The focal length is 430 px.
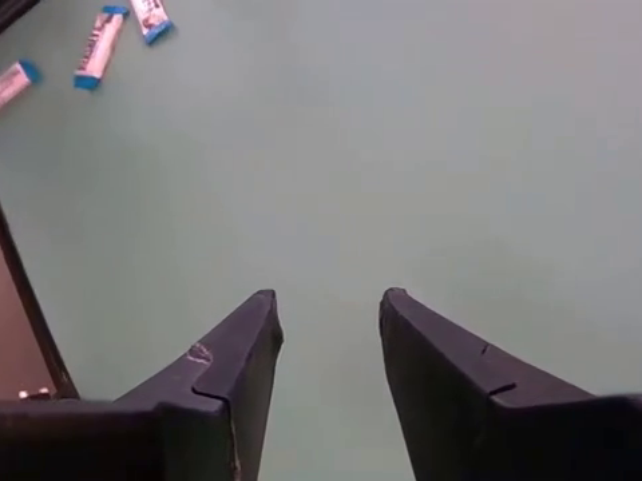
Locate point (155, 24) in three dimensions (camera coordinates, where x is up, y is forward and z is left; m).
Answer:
(0.219, 0.430, 0.168)

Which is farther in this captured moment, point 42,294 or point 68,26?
point 68,26

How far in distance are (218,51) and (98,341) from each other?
0.288 metres

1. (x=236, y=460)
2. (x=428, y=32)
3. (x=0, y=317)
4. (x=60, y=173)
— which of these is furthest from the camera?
(x=0, y=317)

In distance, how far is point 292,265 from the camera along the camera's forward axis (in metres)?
0.344

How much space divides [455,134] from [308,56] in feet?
0.485

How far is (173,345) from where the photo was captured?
0.349 meters

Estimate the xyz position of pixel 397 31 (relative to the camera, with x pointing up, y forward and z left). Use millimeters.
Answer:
(177, 371, -65)

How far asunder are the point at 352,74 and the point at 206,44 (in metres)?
0.151

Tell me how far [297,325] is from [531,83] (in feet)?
0.838

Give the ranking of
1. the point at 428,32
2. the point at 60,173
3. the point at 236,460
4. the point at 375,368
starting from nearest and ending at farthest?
the point at 236,460
the point at 375,368
the point at 428,32
the point at 60,173

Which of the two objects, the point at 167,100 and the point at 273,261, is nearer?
the point at 273,261

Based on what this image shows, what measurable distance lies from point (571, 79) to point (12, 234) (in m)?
0.512

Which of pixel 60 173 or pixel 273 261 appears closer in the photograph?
pixel 273 261

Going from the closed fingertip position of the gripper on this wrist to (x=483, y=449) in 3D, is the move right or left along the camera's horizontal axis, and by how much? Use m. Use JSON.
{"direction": "right", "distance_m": 0.019}

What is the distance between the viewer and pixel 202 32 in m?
0.418

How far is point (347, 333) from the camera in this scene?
12.73 inches

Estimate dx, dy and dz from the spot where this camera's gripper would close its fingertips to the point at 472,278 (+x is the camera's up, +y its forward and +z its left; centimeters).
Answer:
(-0.8, 20.4, -10.3)

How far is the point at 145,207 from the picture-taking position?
38.6 centimetres

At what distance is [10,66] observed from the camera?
47.0 cm

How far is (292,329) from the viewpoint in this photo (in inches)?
13.07

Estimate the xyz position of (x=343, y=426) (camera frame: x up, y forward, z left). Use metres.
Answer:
(-0.132, 0.309, -0.015)

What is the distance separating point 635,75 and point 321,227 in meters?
0.251

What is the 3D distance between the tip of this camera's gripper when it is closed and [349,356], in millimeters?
220

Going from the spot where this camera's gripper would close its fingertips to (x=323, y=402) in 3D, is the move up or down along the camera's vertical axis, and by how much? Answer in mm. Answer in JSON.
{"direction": "down", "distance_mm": 99}

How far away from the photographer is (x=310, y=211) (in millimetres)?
351

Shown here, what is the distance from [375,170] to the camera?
0.347 metres
